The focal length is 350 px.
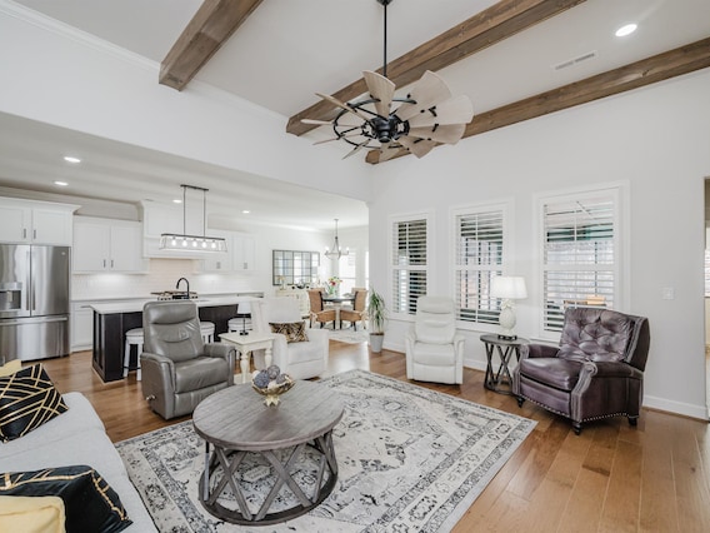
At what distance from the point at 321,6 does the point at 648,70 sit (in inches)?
124

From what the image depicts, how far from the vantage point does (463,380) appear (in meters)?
4.34

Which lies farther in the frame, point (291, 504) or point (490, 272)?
point (490, 272)

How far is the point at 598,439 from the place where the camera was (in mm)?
2911

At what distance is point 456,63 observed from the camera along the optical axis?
3.36 meters

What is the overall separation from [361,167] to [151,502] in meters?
5.11

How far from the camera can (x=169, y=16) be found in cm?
272

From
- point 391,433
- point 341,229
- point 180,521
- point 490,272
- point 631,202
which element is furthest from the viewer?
point 341,229

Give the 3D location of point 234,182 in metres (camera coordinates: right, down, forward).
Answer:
(-1.66, -1.16, 4.75)

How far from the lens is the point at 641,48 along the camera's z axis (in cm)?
322

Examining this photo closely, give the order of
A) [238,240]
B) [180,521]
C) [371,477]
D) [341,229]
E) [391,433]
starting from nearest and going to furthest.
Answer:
[180,521], [371,477], [391,433], [238,240], [341,229]

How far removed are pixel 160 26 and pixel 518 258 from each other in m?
4.44

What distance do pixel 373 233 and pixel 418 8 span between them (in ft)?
12.5

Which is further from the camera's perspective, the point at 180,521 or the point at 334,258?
the point at 334,258

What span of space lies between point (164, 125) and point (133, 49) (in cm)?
66

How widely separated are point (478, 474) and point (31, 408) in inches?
112

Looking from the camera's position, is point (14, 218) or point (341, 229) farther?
point (341, 229)

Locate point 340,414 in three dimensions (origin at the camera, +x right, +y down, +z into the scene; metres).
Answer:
(-0.09, 0.95, 2.23)

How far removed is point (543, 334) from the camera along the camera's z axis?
4.27 meters

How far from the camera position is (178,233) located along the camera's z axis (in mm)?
6613

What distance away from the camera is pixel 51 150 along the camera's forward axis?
138 inches

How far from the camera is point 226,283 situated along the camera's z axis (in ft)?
27.3

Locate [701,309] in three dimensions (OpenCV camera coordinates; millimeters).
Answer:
(3270, 407, 3355)
